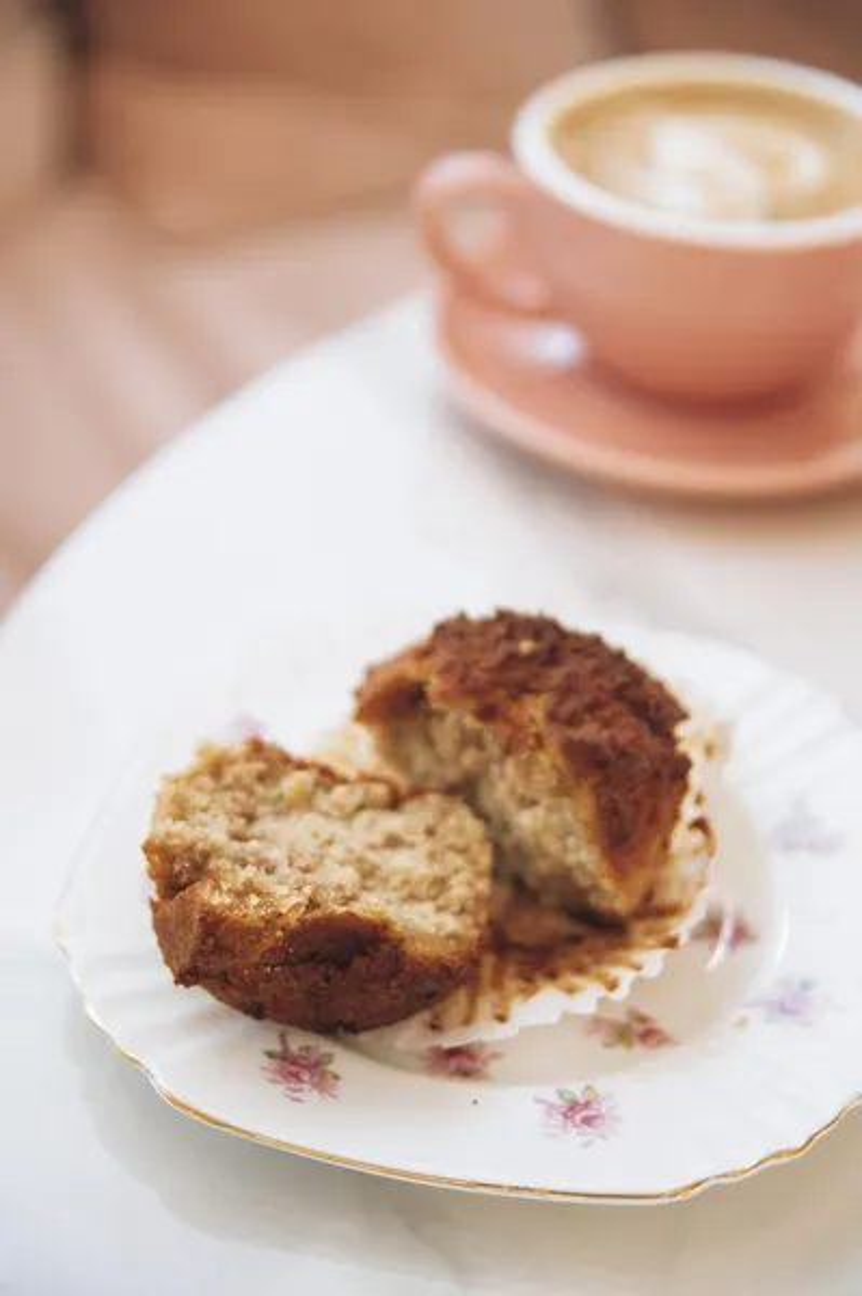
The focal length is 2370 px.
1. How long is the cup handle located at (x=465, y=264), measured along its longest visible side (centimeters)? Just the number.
4.6
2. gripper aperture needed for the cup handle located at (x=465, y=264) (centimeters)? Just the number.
3.1
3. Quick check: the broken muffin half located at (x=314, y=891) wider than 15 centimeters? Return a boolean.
False
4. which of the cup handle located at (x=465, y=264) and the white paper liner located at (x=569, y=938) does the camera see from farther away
cup handle
